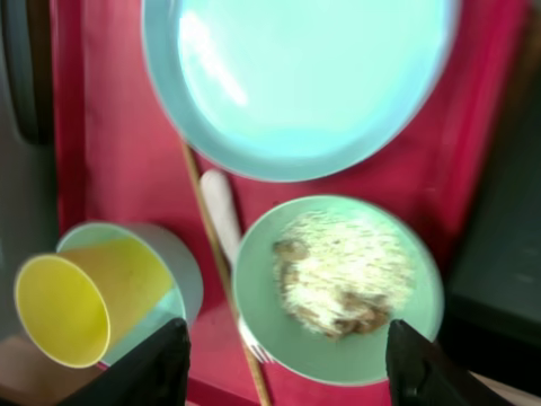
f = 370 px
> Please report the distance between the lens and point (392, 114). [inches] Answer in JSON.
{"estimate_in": 7.9}
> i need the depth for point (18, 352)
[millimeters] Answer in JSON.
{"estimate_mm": 404}
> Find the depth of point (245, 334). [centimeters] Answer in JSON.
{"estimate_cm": 28.5}
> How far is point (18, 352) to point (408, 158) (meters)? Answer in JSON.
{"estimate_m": 0.442}
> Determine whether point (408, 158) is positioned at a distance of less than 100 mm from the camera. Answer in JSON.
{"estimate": false}
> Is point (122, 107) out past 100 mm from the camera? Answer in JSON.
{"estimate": true}
